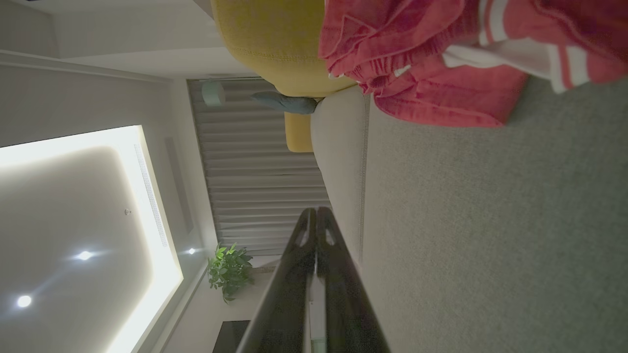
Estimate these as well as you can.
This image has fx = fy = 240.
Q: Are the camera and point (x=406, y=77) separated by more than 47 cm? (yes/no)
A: No.
